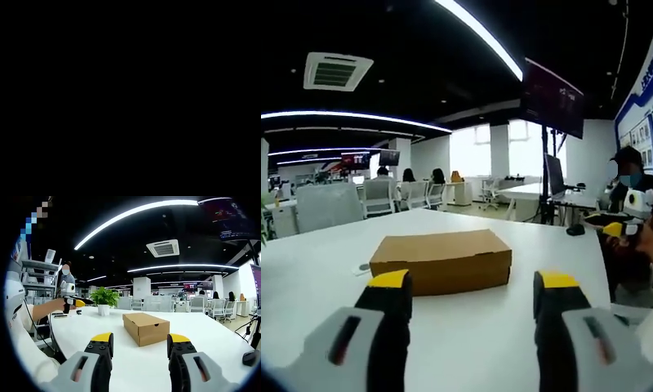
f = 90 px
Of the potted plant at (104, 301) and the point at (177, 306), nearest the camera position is the potted plant at (104, 301).
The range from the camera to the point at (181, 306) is 3.01 m.
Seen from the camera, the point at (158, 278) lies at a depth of 5.53 m.
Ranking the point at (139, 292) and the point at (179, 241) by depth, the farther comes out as the point at (139, 292).
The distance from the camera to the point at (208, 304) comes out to 2.02 m.
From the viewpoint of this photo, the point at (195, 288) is 2.84 m away.
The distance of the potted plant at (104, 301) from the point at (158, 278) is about 5.11 m.
